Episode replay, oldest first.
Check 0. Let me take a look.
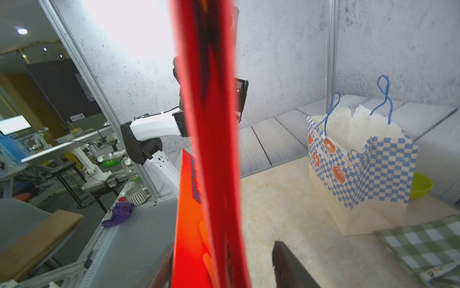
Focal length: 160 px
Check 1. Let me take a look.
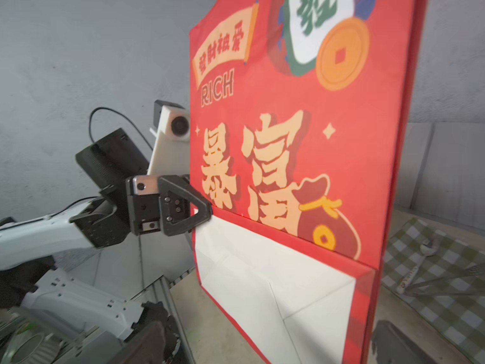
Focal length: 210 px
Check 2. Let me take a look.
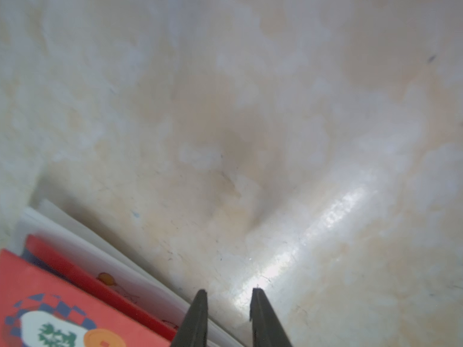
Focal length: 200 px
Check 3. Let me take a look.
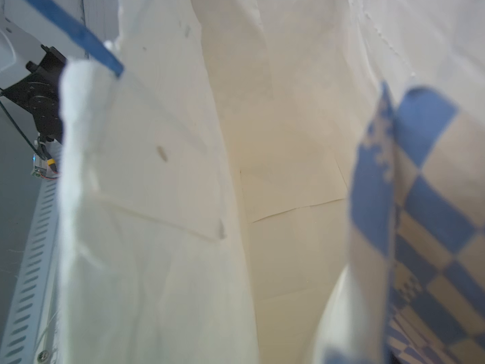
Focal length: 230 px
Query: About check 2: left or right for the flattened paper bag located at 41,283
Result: Confirmed: left.
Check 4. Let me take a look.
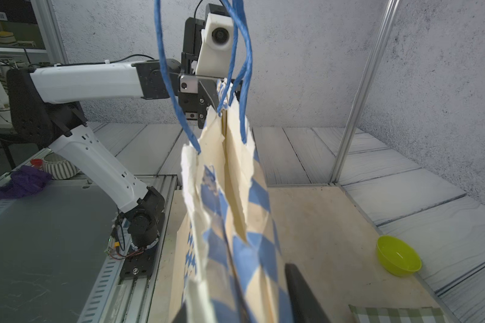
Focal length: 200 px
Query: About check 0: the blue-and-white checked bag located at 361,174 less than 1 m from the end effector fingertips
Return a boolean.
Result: True
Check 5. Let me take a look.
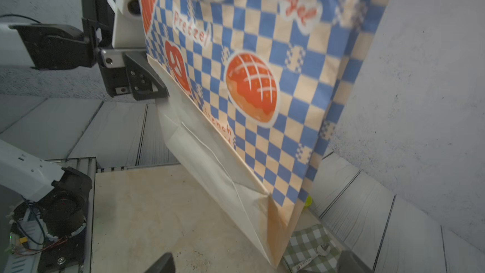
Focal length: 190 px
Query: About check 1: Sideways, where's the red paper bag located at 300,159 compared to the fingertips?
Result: 0.015 m right, more or less.
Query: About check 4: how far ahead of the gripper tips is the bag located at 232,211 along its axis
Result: 0.013 m or so.
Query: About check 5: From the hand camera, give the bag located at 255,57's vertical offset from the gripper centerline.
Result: It's 0.083 m up.
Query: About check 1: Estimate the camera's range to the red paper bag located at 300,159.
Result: It's roughly 0.114 m from the lens.
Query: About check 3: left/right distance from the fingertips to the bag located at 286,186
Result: Close to 0.021 m right.
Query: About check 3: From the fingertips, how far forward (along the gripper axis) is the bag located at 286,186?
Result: About 0.232 m, forward only.
